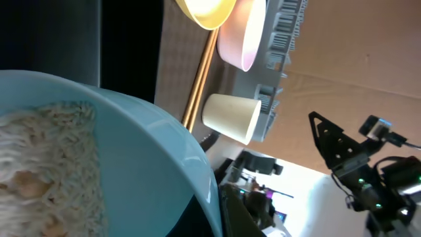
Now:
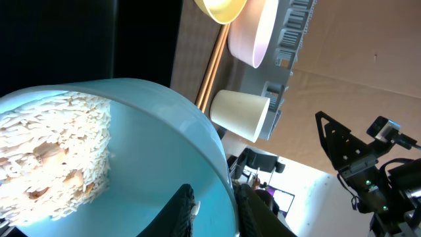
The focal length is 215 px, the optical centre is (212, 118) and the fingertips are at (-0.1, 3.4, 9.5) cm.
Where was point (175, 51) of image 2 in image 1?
[159, 55]
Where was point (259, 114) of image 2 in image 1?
[250, 117]
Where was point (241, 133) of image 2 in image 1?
[233, 136]
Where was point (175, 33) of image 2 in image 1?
[157, 40]
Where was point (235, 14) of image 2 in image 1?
[222, 19]
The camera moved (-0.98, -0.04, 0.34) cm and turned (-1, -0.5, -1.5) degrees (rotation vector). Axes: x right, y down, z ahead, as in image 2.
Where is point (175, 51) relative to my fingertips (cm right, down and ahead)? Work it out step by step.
In image 1: (159, 55)
Lens distortion: small
Without the rotation = (159, 55) rotated by (1, 0.5, 1.5) degrees = (162, 50)
Shift in x = 162 - 175 = -13 px
Pixels from centre = 162 - 212 = -50 px
Depth = (focal length * move right - pixels from centre * move ahead) / shift = (215 * (-0.98) - (-50) * 0.34) / (-13) = (-210.7 - (-17)) / (-13) = -193.7 / (-13) = 14.9 cm
Right of the camera = (x - centre x) * depth / focal length = (175 - 212) * 14.9 / 215 = -2.6 cm
Down from the camera = (y - centre y) * depth / focal length = (51 - 118) * 14.9 / 215 = -4.6 cm
From the fingertips = (right, down, depth) - fingertips = (-2.6, -4.6, 14.9) - (-0.1, 3.4, 9.5) = (-2.5, -8.0, 5.4) cm
Between the fingers? no
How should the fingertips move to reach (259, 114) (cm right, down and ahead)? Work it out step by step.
In image 1: (250, 117)
Lens distortion: small
Without the rotation = (250, 117) rotated by (1, 0.5, 1.5) degrees = (252, 114)
Shift in x = 252 - 259 = -7 px, too small to triangulate
Estimated depth ~ 31.5 cm
Right of the camera = (x - centre x) * depth / focal length = (259 - 212) * 31.5 / 215 = 6.9 cm
Down from the camera = (y - centre y) * depth / focal length = (114 - 118) * 31.5 / 215 = -0.6 cm
From the fingertips = (right, down, depth) - fingertips = (6.9, -0.6, 31.5) - (-0.1, 3.4, 9.5) = (7.0, -4.0, 22.0) cm
Between the fingers? no
